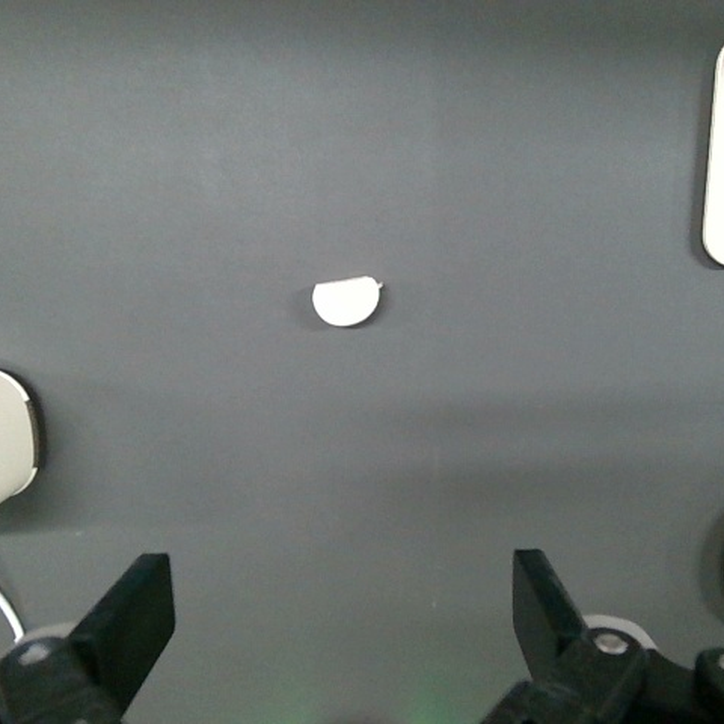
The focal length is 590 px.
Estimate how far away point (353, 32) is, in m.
0.530
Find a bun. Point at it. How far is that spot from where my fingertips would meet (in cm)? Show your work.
Where the fingertips would meet: at (345, 589), depth ≈ 16.4 cm
Bun: at (347, 302), depth ≈ 55.1 cm
Forward = object depth - fingertip depth = 55.1 - 16.4 = 38.7 cm
Right of the fingertips ≈ -2.2 cm
Down from the fingertips ≈ -12.4 cm
Straight-line distance = sqrt(forward^2 + right^2 + down^2) = sqrt(38.7^2 + (-2.2)^2 + (-12.4)^2) = 40.7 cm
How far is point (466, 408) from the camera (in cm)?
60.4
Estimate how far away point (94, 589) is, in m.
0.628
